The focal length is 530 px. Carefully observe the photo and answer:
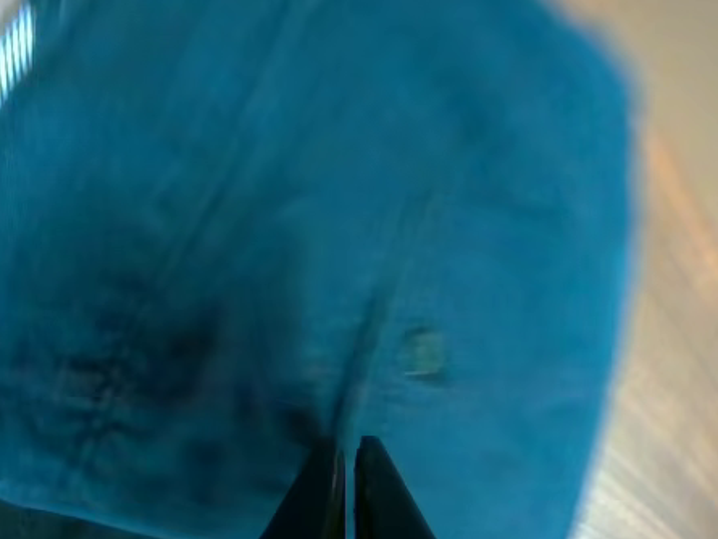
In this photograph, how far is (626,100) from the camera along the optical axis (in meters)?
0.382

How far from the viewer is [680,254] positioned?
1.482 ft

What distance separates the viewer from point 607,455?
41.9cm

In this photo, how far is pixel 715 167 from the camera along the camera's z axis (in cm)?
40.1

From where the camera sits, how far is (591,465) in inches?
15.93

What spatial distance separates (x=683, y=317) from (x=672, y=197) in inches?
4.32

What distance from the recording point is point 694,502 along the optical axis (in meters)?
0.509

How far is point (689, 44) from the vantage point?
0.330 m

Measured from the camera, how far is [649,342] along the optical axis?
0.438 meters

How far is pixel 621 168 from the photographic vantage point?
38.9 cm

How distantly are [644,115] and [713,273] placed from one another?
189mm

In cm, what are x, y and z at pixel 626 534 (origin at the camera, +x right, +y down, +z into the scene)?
(23.1, 22.9, 44.7)

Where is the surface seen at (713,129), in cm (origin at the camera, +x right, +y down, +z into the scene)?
(25.3, -9.9, 37.2)

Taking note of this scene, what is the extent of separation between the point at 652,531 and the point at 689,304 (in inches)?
8.24

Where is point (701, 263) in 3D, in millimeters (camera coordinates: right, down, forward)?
(310, -5, 473)
